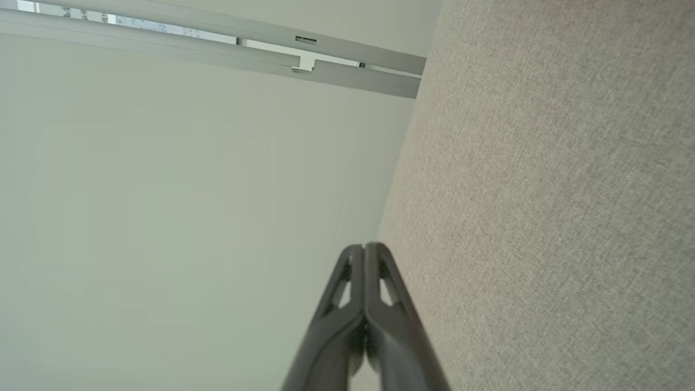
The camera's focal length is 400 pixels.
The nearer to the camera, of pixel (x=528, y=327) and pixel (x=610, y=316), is pixel (x=610, y=316).
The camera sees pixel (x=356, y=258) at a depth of 0.097 metres.
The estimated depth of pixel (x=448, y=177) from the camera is 0.307 metres.
